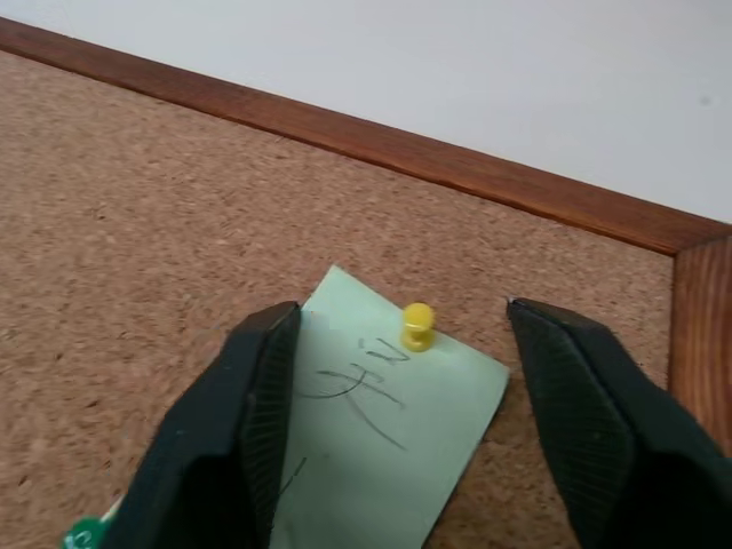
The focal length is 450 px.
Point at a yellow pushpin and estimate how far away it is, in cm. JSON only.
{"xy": [418, 334], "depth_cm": 9.7}
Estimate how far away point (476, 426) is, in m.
0.092
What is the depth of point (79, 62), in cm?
17.2
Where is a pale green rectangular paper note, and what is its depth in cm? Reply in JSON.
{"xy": [380, 451], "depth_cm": 8.9}
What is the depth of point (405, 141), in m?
0.144
